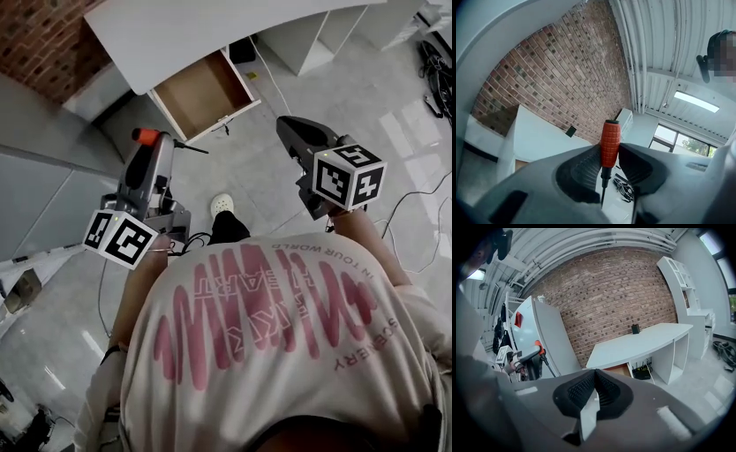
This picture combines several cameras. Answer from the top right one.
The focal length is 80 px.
Along the camera's viewing axis, the screwdriver near [609, 140] is 0.1 m out.
Along the camera's viewing axis, the surface at [631, 134] is 2.8 m out.
The camera is separated from the surface at [665, 104] by 1.6 m.
